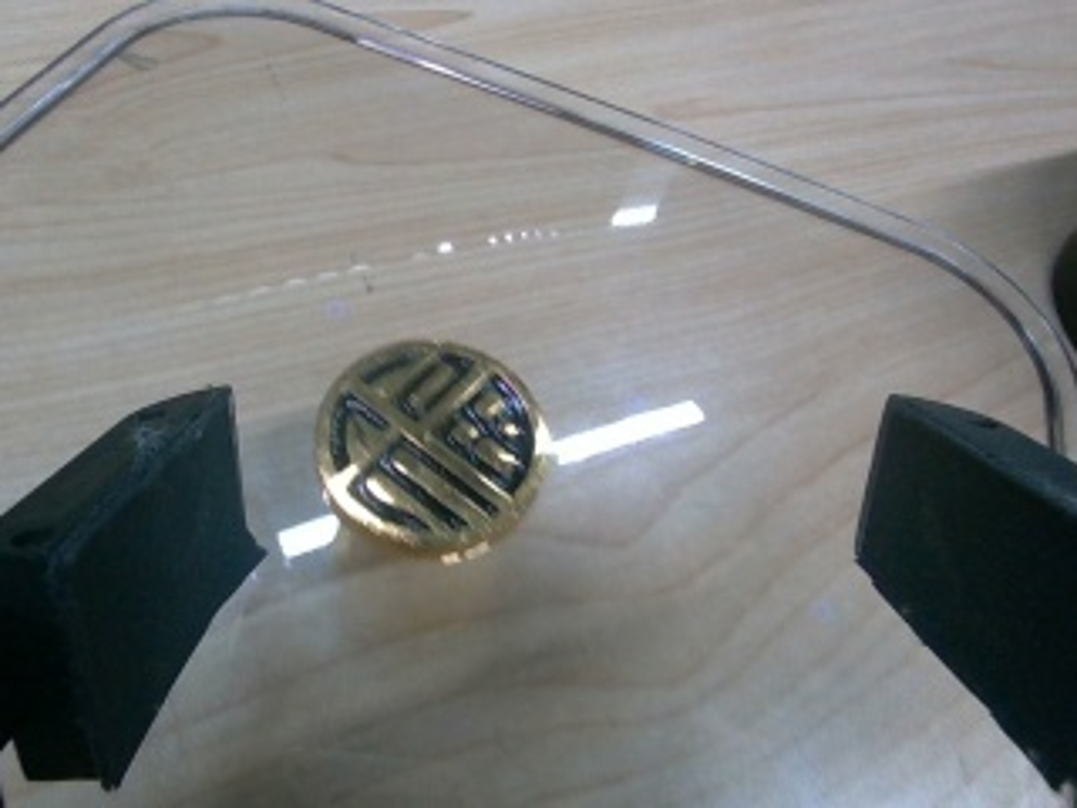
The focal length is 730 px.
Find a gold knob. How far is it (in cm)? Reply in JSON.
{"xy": [435, 449], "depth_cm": 10.1}
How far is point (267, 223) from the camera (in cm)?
16.2
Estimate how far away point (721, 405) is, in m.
0.154
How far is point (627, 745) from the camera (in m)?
0.117
